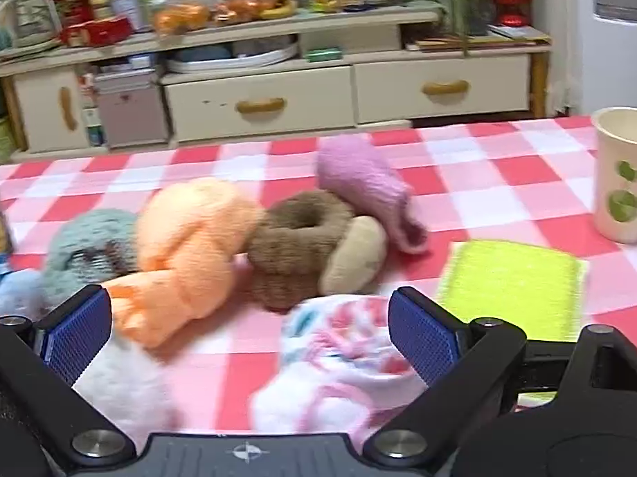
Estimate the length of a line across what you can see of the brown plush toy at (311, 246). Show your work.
True span ~ 7.9 cm
Edges: (251, 263), (381, 227)
Apparent span = sqrt((381 - 251)**2 + (263 - 227)**2) = 135 px
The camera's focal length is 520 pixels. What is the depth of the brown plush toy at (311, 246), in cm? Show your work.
Depth = focal length * true span / apparent span = 520 * 7.9 / 135 = 30.4 cm
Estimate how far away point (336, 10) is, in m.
1.344
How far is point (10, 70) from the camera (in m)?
1.478
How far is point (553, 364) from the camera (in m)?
0.077
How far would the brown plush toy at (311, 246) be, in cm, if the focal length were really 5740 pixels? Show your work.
Depth = focal length * true span / apparent span = 5740 * 7.9 / 135 = 335.9 cm
